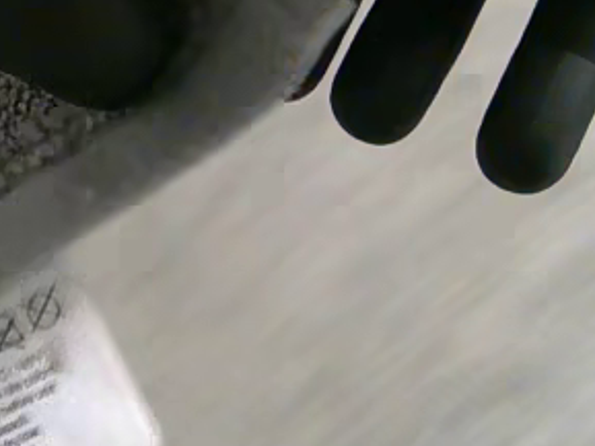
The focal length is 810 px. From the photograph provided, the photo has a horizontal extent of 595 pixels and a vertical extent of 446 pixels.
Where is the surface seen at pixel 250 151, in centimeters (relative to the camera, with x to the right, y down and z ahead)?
(-3.1, -4.8, 53.6)

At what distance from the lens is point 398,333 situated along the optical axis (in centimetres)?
56.1

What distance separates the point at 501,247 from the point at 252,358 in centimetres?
18.7

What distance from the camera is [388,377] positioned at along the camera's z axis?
56.2 cm

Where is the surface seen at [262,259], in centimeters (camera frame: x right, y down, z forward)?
(-2.3, 2.4, 54.2)

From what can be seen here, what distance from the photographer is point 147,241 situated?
52.8cm

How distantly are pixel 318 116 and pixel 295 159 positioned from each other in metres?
0.032

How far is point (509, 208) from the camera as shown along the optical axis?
567mm

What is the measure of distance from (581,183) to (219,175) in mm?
254

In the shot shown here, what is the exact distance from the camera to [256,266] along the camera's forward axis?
21.30 inches

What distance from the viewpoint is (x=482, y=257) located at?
56.7 cm

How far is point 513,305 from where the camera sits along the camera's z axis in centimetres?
57.4

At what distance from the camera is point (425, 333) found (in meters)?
0.564

